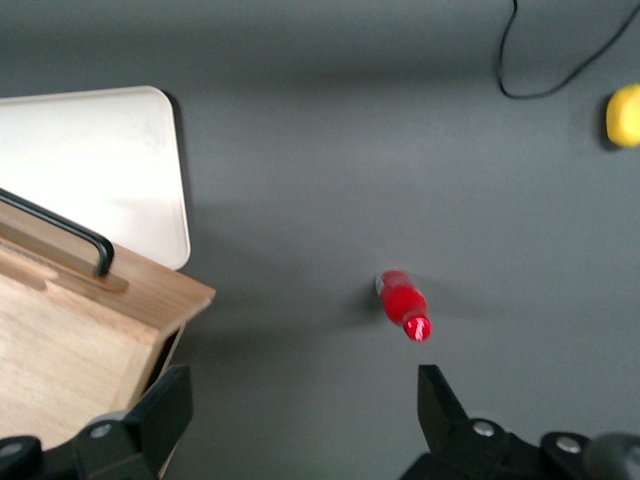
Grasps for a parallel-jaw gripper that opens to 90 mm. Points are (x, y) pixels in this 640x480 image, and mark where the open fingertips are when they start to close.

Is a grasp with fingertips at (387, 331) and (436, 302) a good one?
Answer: Yes

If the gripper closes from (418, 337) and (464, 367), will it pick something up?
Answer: No

